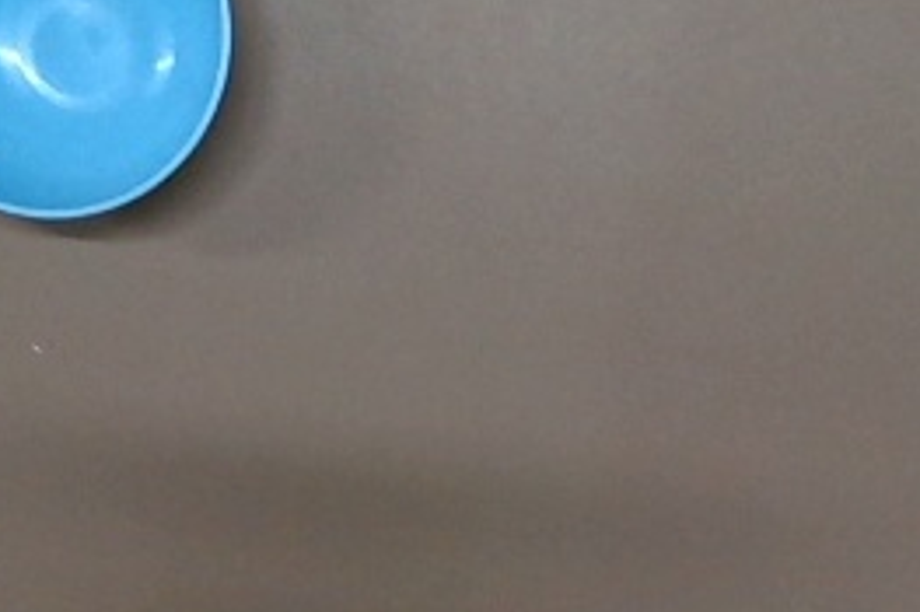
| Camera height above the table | 22.1 inches. |
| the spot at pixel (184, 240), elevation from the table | 0.0 inches. |
